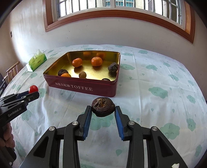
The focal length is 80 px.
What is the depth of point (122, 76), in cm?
25.3
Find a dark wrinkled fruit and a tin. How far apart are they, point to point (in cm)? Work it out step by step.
Dark wrinkled fruit: pixel (103, 107), depth ≈ 11.2 cm
Tin: pixel (83, 88), depth ≈ 19.4 cm
Offset across the image ≈ 5.7 cm
Depth offset = 19.4 - 11.2 = 8.2 cm
Straight-line distance = √(offset across the image² + depth offset²) = √(5.7² + 8.2²) = 10.0 cm
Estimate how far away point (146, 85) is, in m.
0.22
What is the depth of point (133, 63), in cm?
31.5
